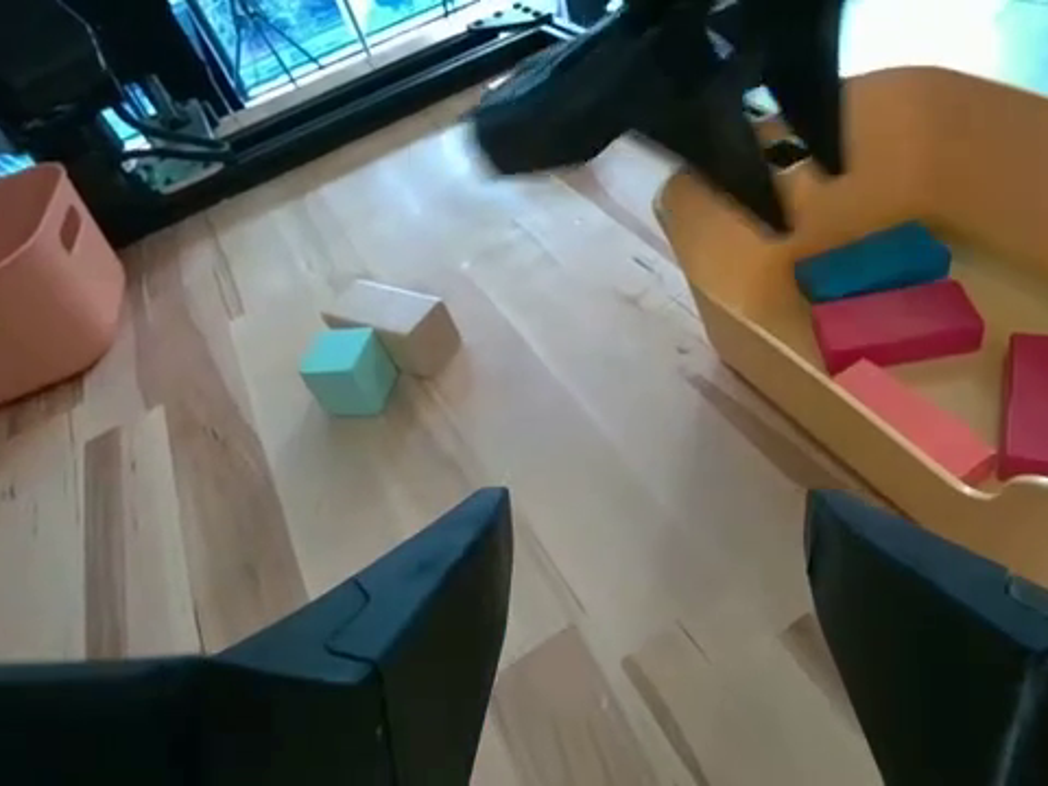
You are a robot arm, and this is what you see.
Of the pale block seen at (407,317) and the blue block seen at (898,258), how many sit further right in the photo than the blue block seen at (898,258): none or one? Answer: None.
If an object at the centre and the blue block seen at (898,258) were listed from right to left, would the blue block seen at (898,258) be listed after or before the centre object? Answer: Before.
